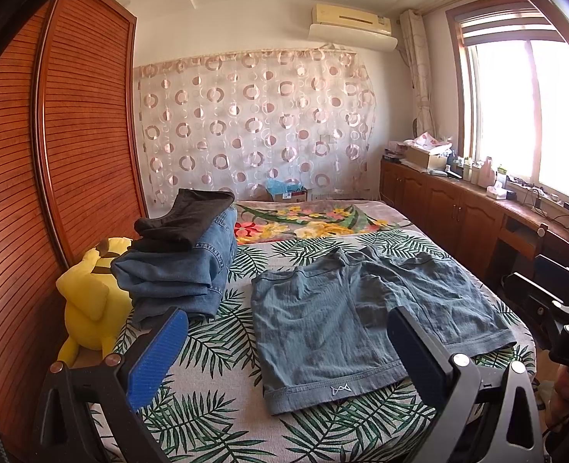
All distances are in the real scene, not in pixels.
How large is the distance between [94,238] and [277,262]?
80.0cm

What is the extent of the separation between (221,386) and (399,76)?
2.78m

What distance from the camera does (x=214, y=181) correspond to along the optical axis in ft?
6.98

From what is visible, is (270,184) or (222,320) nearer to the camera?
(222,320)

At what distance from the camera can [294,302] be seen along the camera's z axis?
35.5cm

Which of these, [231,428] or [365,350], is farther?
[365,350]

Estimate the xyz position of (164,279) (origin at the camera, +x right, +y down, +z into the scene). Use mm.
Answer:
(-165, 64, 294)

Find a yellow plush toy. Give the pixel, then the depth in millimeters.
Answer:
(88, 304), 414 millimeters

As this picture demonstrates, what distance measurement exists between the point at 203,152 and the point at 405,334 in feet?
7.28

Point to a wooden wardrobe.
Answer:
(61, 138)

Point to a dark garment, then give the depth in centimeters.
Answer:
(188, 219), 33.6 centimeters

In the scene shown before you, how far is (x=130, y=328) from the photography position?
29.9 cm

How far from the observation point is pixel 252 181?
7.138 feet

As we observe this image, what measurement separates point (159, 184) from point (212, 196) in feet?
6.39

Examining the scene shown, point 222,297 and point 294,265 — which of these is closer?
point 222,297

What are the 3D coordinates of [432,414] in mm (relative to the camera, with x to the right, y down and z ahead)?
(164, 198, 166)

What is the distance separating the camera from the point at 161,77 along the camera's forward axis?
1.65 m

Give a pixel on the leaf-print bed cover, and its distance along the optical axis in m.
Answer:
(223,416), 0.189 m

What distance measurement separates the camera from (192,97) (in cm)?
179.4

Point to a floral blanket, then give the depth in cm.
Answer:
[312, 216], 142.4 cm

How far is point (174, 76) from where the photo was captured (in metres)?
1.68

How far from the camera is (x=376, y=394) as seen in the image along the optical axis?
207 mm
